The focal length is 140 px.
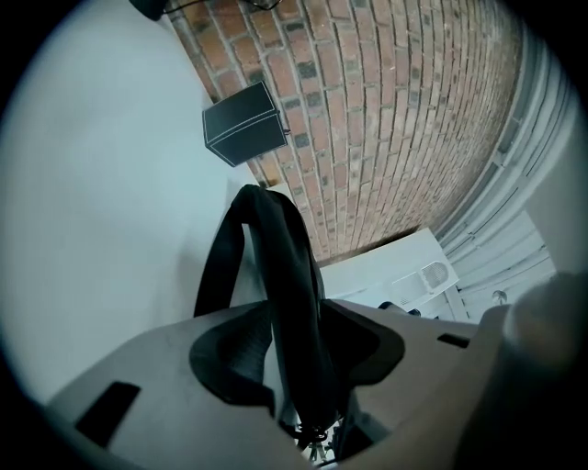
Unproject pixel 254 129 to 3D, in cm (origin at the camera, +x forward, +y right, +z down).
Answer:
(17.2, -5.8, -15.2)

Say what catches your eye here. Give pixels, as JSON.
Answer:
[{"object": "black strap", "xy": [281, 267]}]

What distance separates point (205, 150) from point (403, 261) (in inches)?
51.88

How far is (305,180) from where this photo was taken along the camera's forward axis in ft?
1.567

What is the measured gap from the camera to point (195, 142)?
0.146 meters

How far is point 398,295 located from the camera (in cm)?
84.0

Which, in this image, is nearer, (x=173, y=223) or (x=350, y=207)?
(x=173, y=223)

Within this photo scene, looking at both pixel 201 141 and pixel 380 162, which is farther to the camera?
pixel 380 162

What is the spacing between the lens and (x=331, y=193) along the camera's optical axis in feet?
1.809

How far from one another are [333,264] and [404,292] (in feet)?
1.949

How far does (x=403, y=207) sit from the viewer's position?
748 millimetres

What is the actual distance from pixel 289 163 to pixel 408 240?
1191mm

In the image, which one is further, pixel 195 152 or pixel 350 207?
pixel 350 207

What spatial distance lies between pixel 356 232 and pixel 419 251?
2.159ft

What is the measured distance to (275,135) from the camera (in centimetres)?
19.8

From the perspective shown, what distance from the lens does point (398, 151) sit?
423mm

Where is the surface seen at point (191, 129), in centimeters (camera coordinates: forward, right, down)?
(14.0, -14.2, -14.5)

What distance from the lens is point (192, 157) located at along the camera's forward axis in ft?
0.453
